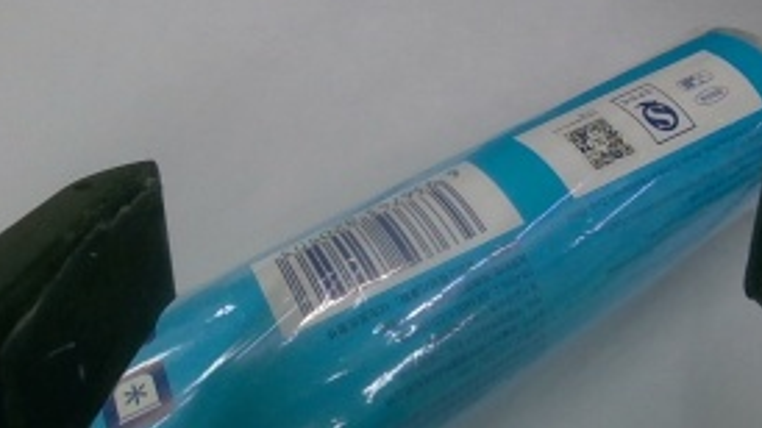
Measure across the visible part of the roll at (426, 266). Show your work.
Physical span ≈ 5.0 cm
Edges: (386, 190), (485, 380)
Span in pixels = sqrt((485 - 386)^2 + (380 - 190)^2) = 214 px
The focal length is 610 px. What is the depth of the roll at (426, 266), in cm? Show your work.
Distance = focal length * physical span / span in pixels = 610 * 5.0 / 214 = 14.3 cm
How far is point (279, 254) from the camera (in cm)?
13.9
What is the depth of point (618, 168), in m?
0.155
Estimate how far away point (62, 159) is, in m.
0.218
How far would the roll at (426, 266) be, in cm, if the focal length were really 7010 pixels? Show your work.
Distance = focal length * physical span / span in pixels = 7010 * 5.0 / 214 = 163.8 cm
